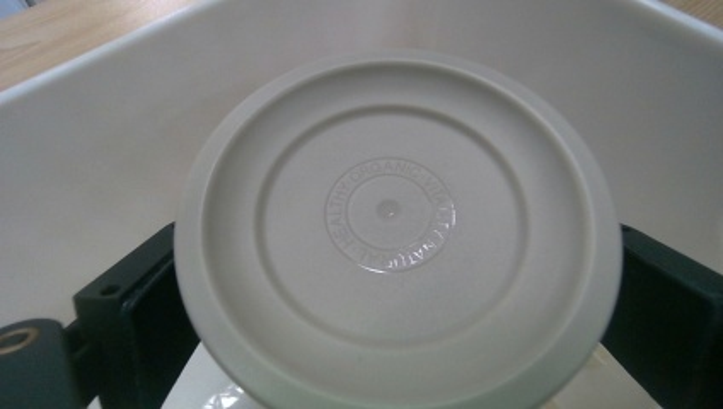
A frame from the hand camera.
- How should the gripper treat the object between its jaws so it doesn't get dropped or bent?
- Keep a firm but gentle hold on opposite sides of it, without squeezing hard enough to bend it.
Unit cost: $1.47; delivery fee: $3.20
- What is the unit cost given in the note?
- $1.47 per unit
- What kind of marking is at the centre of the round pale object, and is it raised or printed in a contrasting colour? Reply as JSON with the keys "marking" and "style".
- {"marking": "ring of lettering", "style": "raised, same colour as the object"}
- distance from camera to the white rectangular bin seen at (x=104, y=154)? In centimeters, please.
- 10.8 cm
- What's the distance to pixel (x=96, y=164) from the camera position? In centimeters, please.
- 10.8 cm
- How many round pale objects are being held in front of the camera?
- There is one round pale object in front of the camera.
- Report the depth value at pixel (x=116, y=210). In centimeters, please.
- 12.1 cm
